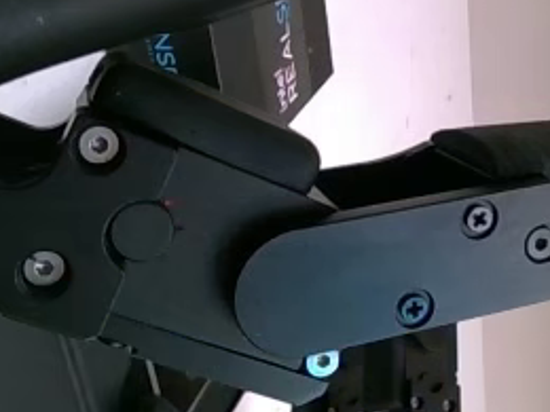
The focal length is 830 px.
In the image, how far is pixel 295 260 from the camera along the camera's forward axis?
0.270 ft

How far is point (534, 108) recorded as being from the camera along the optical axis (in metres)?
0.56

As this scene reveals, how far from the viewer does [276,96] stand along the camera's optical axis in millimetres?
239

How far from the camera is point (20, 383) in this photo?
0.583ft

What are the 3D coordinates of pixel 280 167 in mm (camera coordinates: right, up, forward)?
(1, 4, 83)

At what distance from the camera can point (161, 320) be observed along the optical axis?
83mm

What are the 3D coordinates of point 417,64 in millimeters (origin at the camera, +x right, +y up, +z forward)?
(78, 78, 445)

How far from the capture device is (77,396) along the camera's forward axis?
0.565 ft

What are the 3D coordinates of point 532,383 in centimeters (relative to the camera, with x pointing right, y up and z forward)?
(21.7, -14.9, 70.2)

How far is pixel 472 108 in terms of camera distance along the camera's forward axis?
0.58 m

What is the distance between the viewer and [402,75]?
423 mm

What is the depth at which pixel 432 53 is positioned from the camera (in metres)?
0.47
